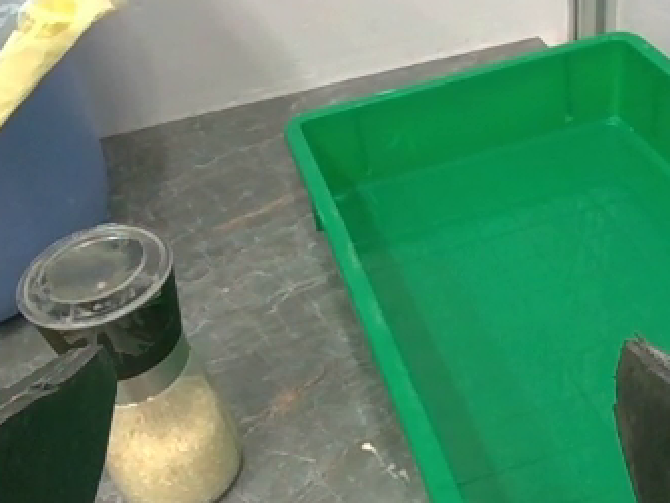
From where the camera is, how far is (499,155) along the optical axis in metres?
0.597

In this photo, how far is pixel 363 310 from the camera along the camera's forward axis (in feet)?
1.343

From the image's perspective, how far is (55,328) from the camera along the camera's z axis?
13.07 inches

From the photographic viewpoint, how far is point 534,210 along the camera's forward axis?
0.546 m

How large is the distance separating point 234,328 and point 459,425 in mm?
152

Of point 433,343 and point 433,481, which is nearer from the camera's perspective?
point 433,481

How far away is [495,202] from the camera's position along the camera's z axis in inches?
21.93

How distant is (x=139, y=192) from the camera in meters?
0.643

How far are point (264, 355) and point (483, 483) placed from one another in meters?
0.150

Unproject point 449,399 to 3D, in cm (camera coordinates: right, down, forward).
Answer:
(5.9, 7.5, 43.8)

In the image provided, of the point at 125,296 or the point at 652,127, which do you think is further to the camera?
the point at 652,127

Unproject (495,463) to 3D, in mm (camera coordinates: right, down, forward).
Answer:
(76, 100, 403)

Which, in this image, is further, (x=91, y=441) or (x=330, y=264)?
(x=330, y=264)

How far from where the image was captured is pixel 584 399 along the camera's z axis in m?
0.423

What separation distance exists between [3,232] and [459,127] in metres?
0.297

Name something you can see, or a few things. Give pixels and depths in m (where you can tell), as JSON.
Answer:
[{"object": "green tray", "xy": [648, 262], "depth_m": 0.491}, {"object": "clear-lidded shaker", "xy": [123, 363]}]

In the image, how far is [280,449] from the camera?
43.3 cm

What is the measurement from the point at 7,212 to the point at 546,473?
12.38 inches
